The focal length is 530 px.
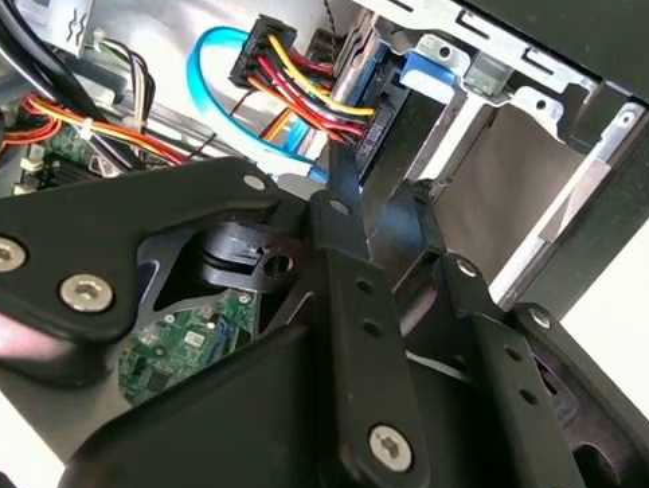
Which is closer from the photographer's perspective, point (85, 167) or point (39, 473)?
point (39, 473)

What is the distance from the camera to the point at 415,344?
116 mm

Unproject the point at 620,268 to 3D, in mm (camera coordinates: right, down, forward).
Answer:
(214, 18, 381)

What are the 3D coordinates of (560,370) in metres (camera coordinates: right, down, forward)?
(0.047, 0.025, 0.105)

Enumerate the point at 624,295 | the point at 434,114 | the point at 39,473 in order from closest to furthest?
the point at 39,473, the point at 434,114, the point at 624,295

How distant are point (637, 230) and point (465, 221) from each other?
129 mm

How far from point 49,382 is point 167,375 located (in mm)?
373

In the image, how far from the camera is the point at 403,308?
0.13 metres

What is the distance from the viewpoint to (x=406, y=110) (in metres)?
0.17

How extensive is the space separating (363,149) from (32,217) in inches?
4.82

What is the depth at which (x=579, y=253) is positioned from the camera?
17.5 cm

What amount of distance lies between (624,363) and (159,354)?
1.209 feet

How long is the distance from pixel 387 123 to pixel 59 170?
0.24m

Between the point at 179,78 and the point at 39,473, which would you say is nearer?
the point at 39,473

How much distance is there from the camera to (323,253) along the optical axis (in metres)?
0.10

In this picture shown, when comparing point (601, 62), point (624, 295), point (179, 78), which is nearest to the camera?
point (601, 62)

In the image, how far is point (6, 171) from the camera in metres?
0.35

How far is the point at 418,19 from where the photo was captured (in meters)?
0.15

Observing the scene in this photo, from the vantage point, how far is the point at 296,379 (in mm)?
76

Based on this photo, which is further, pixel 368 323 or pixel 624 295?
pixel 624 295

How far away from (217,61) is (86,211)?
0.850 feet

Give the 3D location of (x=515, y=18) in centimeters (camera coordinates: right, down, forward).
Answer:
(5.2, -6.1, 14.1)

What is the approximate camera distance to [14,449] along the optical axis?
66 mm
